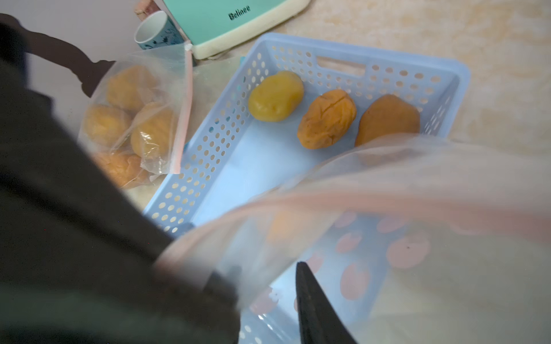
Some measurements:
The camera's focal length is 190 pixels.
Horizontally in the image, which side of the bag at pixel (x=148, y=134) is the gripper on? Right.
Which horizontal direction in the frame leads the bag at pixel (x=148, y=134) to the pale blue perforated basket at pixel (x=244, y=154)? Right.
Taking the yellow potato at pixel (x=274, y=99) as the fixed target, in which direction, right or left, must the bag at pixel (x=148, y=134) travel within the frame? Right.
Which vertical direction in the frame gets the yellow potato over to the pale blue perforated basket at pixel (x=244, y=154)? Down.
